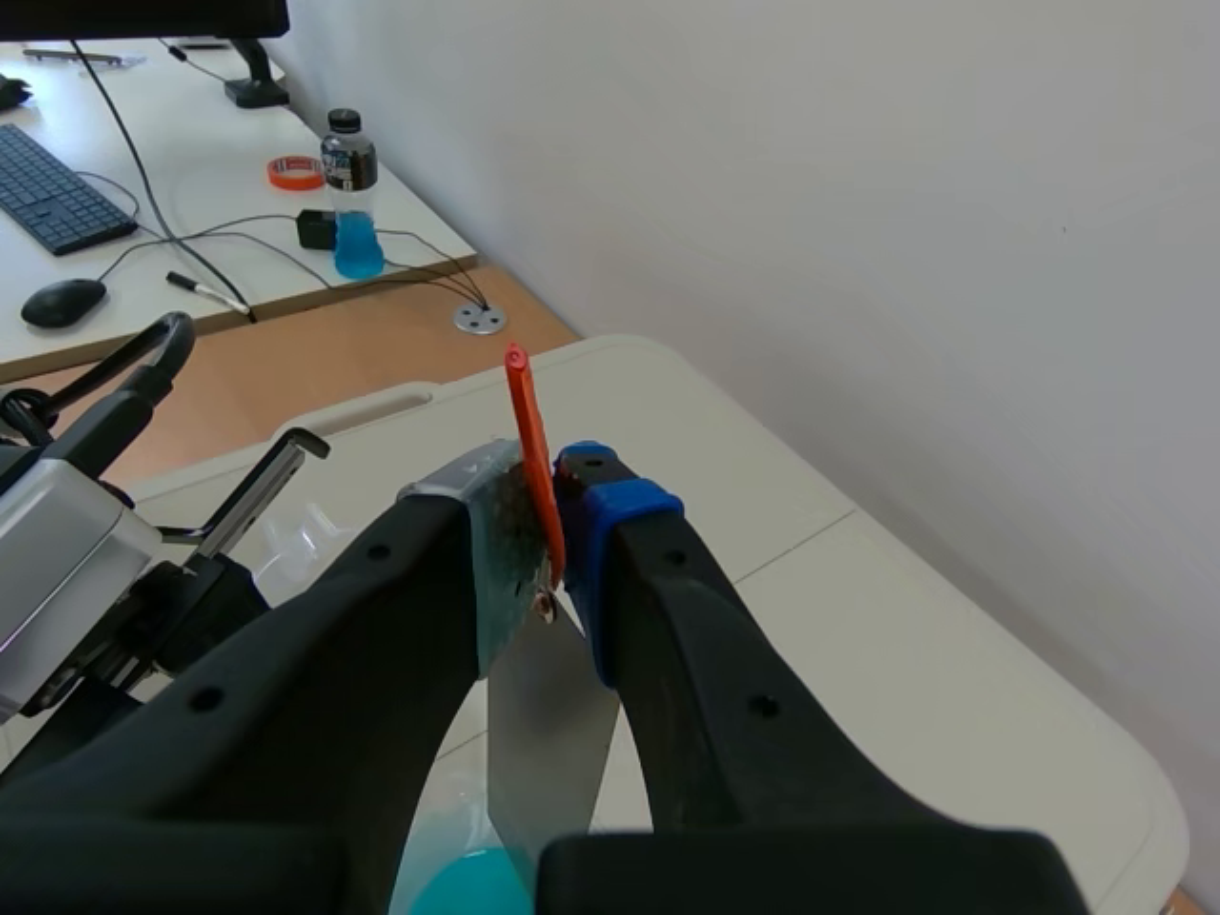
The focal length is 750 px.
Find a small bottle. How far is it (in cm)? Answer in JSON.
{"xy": [349, 153], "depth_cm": 93.5}
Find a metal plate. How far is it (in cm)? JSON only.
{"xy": [481, 323], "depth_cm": 104.3}
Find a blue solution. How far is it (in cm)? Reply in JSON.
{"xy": [357, 252], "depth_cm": 105.6}
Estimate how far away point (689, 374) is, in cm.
66.5
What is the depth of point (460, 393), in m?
0.606
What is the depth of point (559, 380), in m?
0.635
